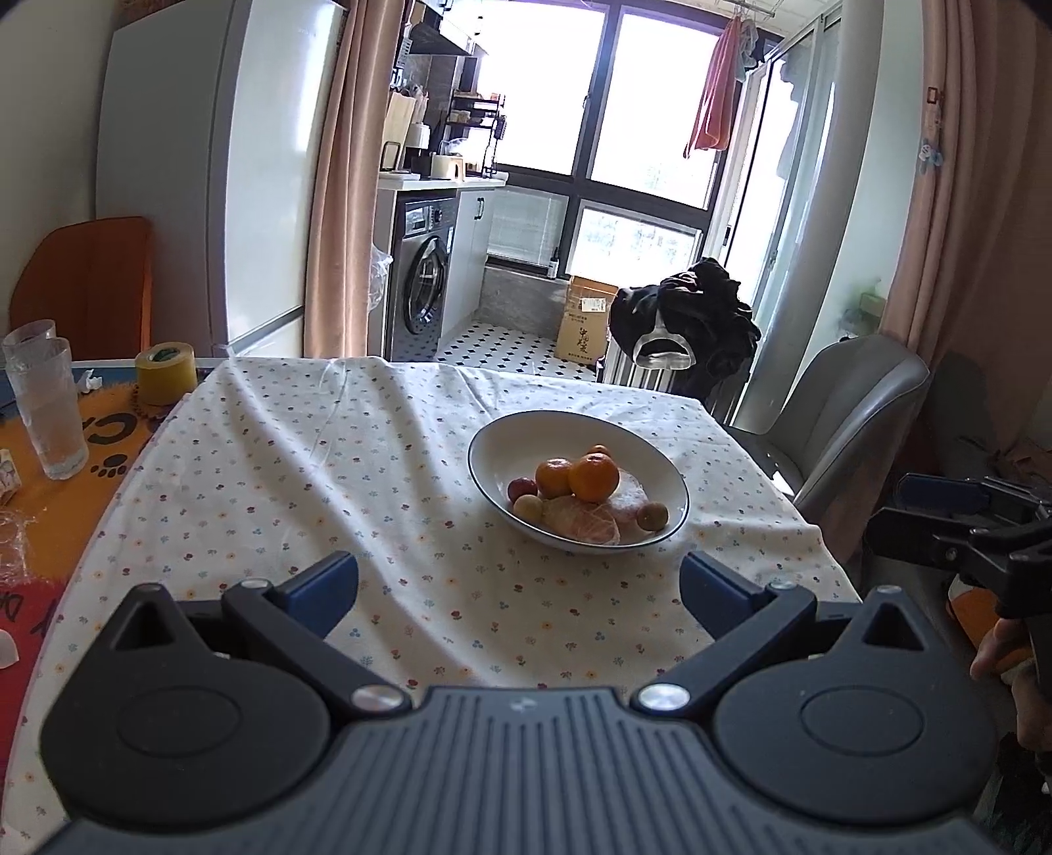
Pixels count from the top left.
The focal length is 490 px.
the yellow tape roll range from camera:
17.5 inches
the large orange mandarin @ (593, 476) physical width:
1.7 inches
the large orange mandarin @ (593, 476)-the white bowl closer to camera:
the large orange mandarin
